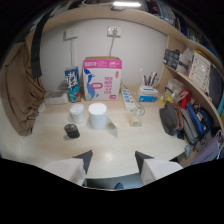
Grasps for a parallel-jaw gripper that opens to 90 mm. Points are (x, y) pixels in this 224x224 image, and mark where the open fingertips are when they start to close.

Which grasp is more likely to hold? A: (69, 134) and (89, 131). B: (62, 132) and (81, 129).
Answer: B

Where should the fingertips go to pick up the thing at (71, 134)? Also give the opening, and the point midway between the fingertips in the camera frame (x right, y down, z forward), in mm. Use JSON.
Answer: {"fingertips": [[62, 133], [80, 128]], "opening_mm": 86, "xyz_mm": [-173, 78, 343]}

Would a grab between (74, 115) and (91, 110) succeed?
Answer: No

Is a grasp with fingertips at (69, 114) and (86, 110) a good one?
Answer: Yes

